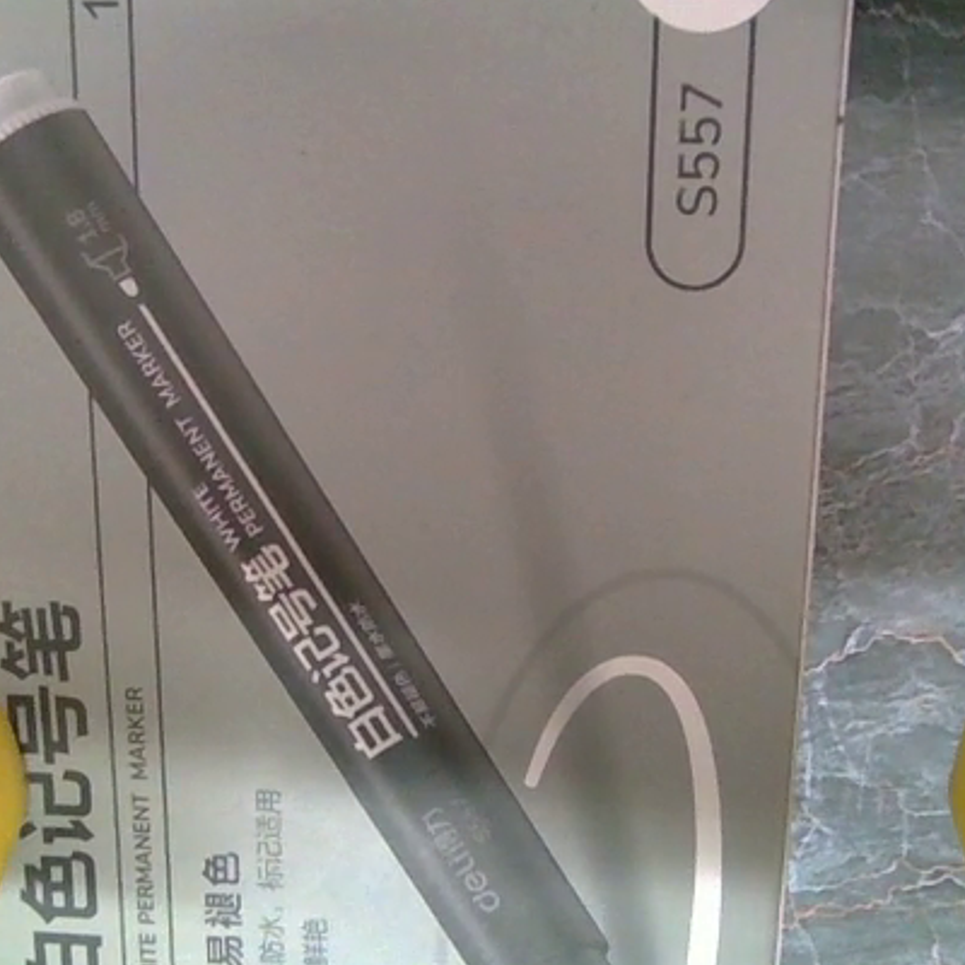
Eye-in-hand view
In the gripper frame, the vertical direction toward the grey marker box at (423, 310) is up.
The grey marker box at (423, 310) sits 4.4 centimeters from the gripper's fingertips.
